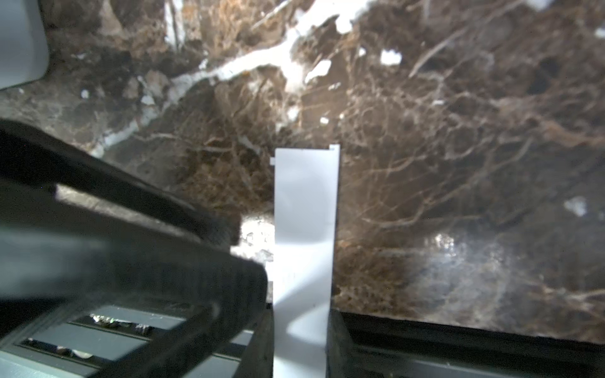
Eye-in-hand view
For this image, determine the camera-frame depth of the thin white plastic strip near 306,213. ~0.085 m.
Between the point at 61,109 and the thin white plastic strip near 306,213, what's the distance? ~0.141 m.
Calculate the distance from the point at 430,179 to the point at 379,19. ~0.054 m.
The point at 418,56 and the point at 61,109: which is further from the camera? The point at 61,109.
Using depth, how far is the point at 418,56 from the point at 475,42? ~0.016 m.
